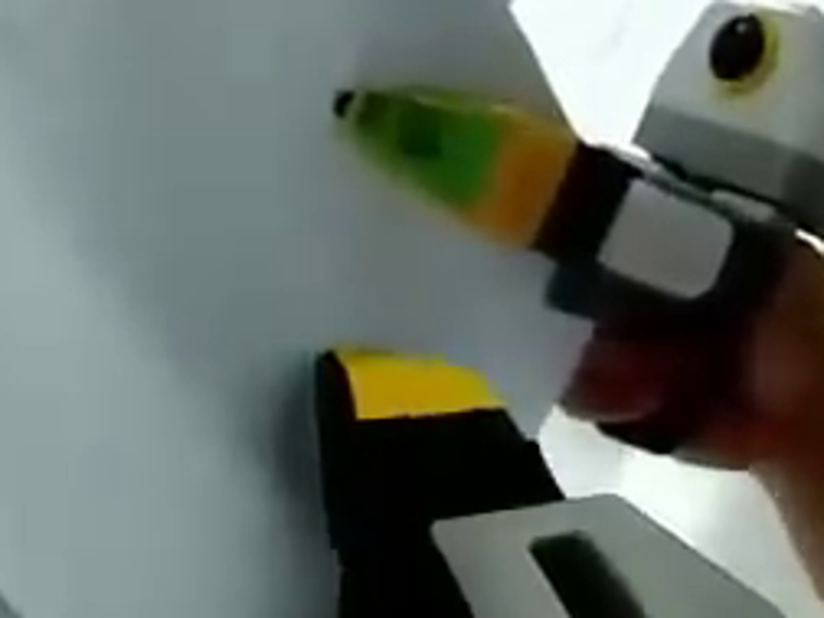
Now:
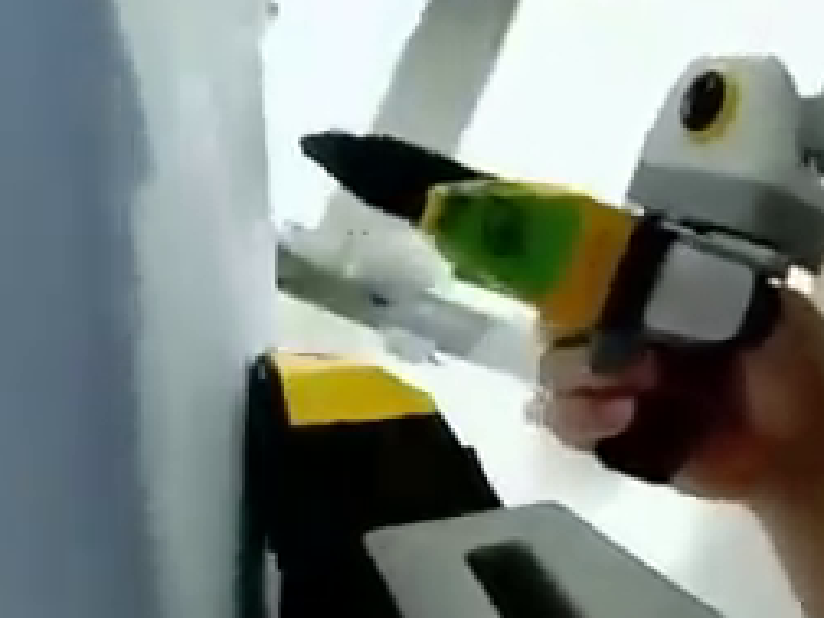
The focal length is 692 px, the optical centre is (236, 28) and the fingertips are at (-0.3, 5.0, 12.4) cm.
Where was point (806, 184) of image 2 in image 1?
out of view
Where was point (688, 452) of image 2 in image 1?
[697, 423]
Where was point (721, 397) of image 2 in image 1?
[731, 365]
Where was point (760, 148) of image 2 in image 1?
[797, 109]
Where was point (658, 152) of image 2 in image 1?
[675, 98]
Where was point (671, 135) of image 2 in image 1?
[694, 82]
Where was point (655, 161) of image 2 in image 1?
[670, 108]
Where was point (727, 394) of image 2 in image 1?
[737, 361]
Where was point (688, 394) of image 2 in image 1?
[705, 366]
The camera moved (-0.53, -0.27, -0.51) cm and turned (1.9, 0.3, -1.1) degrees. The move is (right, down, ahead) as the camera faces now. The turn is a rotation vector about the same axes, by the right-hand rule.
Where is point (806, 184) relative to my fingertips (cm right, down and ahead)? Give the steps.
Match in image 1: out of view, so can't triangulate
Estimated depth ≈ 16.8 cm
Right of the camera ≈ 19.1 cm
Down from the camera ≈ 5.2 cm
From the fingertips = (right, down, depth) - fingertips = (19.1, 5.2, 16.8) - (-0.3, 5.0, 12.4) = (19.4, 0.2, 4.4) cm
Between the fingers? no
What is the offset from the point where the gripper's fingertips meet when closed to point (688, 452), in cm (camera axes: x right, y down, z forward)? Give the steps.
Match in image 1: (697, 423)
Lens distortion: too large to triangulate
Estimated depth ≈ 16.2 cm
Right of the camera ≈ 15.3 cm
Down from the camera ≈ 14.3 cm
From the fingertips = (right, down, depth) - fingertips = (15.3, 14.3, 16.2) - (-0.3, 5.0, 12.4) = (15.6, 9.3, 3.8) cm
Between the fingers? no
